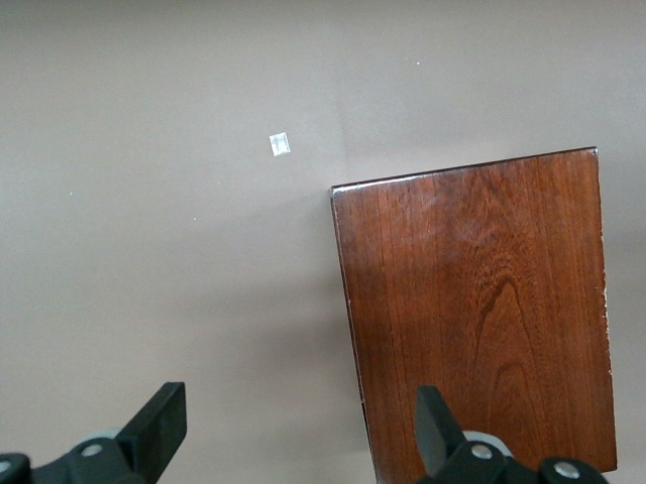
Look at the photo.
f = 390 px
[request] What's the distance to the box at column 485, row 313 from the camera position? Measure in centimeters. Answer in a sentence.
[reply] The distance between the camera and the box at column 485, row 313 comes out to 38.6 cm.
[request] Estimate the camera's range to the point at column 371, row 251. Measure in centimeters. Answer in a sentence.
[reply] The depth of the point at column 371, row 251 is 37.5 cm.
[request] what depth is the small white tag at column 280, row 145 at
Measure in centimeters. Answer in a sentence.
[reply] In this image, the depth of the small white tag at column 280, row 145 is roughly 56.0 cm.
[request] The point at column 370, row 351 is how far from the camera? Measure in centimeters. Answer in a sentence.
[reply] The range from the camera to the point at column 370, row 351 is 38.8 cm.
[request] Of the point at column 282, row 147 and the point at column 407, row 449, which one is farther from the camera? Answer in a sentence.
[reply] When the point at column 407, row 449 and the point at column 282, row 147 are compared by camera distance, the farther is the point at column 282, row 147.
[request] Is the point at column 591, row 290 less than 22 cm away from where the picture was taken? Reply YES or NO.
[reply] NO
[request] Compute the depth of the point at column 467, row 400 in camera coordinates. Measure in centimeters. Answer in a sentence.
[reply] Along the camera's viewing axis, the point at column 467, row 400 is 39.7 cm out.
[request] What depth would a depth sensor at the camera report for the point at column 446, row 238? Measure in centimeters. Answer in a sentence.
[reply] The z-distance from the camera to the point at column 446, row 238 is 37.5 cm.
